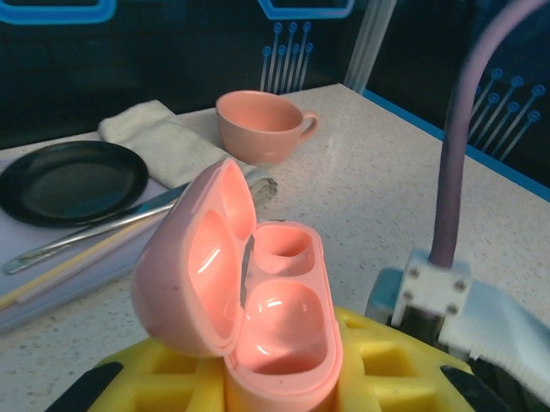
Any idea how far the open salmon-pink charging case at pixel (270, 318) is from pixel (519, 298)?
About 16.6 inches, straight-line.
Estimate the extra distance from the camera to pixel (519, 298) compared with the open salmon-pink charging case at pixel (270, 318).
By about 12.0 inches.
Estimate the distance from the camera to pixel (65, 336).
Its depth is about 10.4 inches.
Between pixel (114, 169) and pixel (323, 338), how far is it?
~15.7 inches
Need the farther of pixel (60, 316) and pixel (114, 169) from the camera.
Pixel (114, 169), I'd say.
I need the actual distance from pixel (22, 277) to pixel (65, 336), not the on-screen one.
approx 2.9 inches
Find the distance between pixel (356, 124) and the camera.
24.9 inches from the camera.
